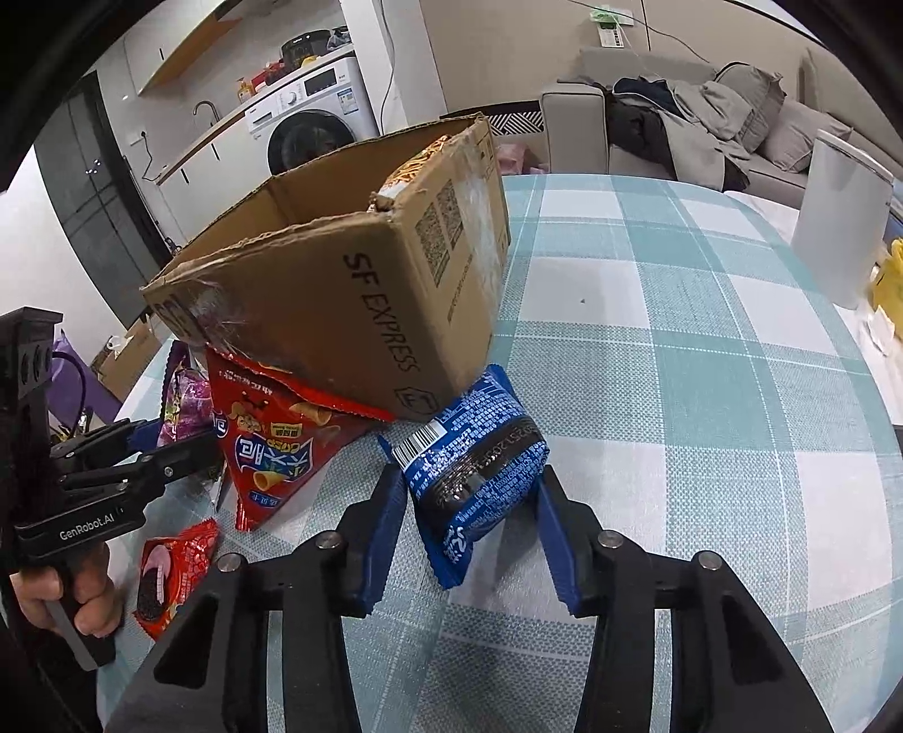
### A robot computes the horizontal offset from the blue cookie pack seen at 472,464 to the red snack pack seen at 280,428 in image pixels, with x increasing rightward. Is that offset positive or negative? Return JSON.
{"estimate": "negative"}

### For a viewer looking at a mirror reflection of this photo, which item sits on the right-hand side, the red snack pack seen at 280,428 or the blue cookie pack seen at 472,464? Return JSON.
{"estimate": "the red snack pack"}

